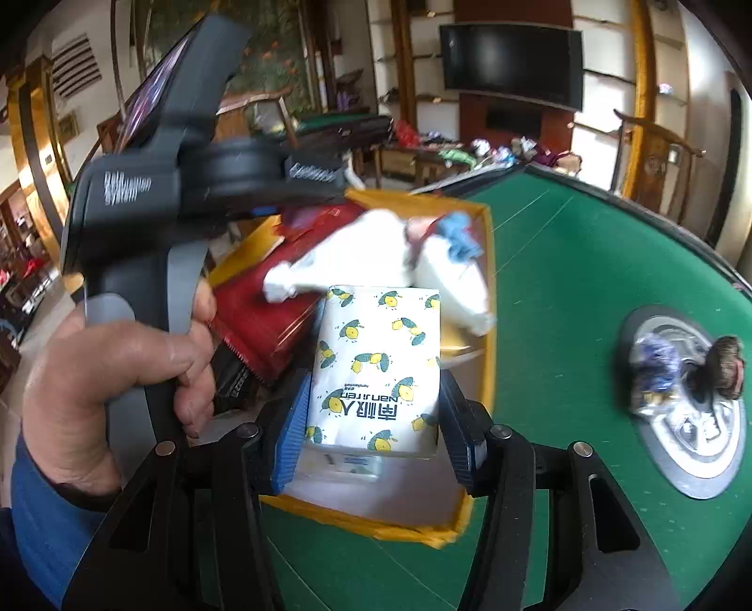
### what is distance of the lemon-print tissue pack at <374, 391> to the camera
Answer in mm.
101

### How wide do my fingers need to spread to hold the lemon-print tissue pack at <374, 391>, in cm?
4.7

